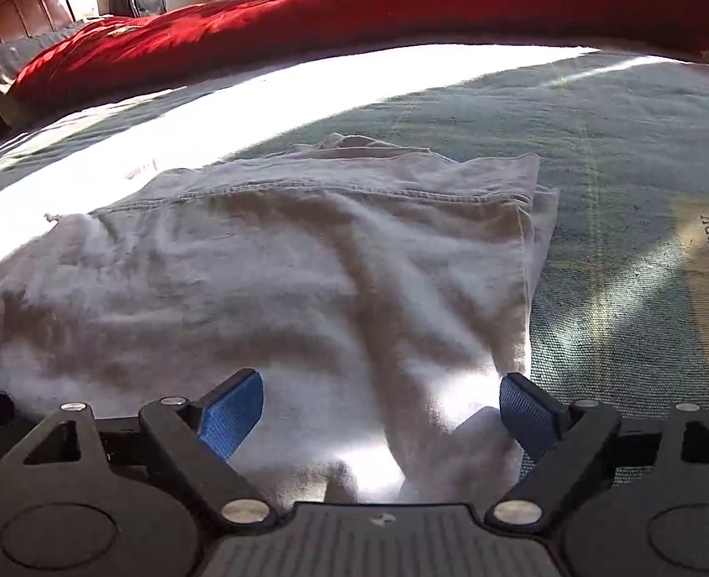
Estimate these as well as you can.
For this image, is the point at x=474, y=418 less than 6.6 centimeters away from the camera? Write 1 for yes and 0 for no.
0
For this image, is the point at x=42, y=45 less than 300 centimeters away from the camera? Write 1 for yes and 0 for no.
1
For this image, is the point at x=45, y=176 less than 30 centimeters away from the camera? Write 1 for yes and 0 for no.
0
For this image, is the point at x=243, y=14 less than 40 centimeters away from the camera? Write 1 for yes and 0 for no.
0
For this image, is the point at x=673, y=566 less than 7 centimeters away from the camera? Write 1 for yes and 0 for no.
1
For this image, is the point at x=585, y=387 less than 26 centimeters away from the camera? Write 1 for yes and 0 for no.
1
